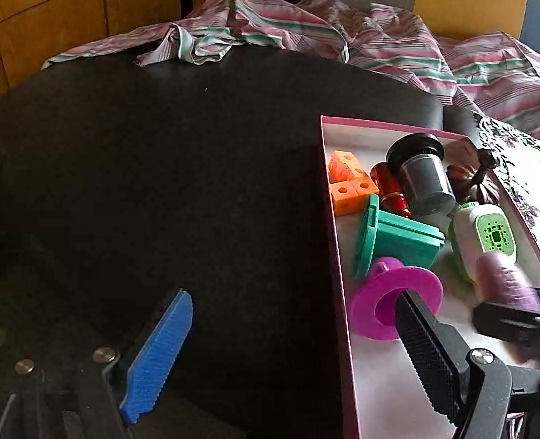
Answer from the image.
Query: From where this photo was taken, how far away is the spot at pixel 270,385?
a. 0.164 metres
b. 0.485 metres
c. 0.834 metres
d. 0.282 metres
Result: a. 0.164 metres
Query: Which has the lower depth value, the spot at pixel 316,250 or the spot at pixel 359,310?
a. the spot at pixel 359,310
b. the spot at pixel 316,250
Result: a. the spot at pixel 359,310
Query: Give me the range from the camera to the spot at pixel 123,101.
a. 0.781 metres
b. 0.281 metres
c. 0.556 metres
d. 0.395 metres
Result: d. 0.395 metres
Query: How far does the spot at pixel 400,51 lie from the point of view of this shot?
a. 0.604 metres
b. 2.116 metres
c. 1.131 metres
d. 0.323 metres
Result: a. 0.604 metres
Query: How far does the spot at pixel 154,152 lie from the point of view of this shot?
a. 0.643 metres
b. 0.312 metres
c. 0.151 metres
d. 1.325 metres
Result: b. 0.312 metres
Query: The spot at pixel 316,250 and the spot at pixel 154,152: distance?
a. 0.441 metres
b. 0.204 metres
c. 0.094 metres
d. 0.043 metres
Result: b. 0.204 metres
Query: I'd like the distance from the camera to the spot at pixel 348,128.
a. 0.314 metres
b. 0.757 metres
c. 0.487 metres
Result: a. 0.314 metres
